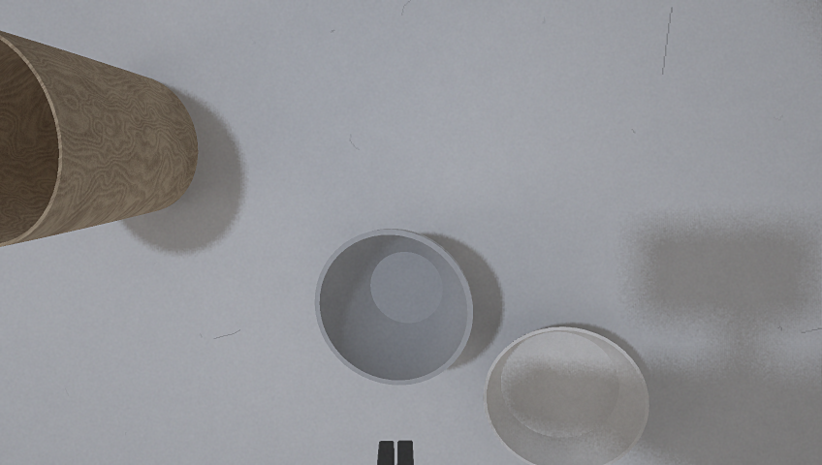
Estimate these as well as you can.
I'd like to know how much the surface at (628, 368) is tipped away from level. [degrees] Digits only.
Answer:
66
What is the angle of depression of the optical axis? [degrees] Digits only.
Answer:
76
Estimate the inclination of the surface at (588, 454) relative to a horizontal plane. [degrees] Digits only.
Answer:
66
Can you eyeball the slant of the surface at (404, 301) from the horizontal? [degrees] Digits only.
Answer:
0
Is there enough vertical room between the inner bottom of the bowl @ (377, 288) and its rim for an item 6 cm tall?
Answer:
No
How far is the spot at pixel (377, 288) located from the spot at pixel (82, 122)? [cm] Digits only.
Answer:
17
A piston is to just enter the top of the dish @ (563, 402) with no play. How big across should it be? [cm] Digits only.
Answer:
8
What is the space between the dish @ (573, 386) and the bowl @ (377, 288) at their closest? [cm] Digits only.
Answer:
2
